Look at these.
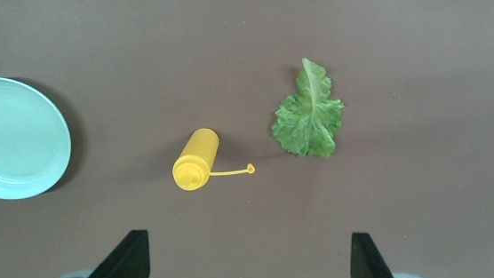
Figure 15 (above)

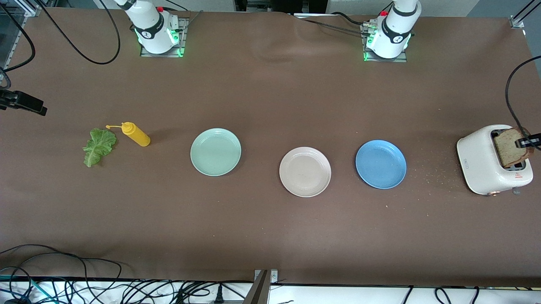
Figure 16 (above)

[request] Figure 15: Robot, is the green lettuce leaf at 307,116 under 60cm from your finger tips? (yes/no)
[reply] Yes
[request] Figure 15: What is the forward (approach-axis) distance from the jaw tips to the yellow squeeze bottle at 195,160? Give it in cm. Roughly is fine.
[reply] 27cm
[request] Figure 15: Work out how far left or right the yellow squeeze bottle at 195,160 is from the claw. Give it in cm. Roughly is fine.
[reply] Left by 9cm
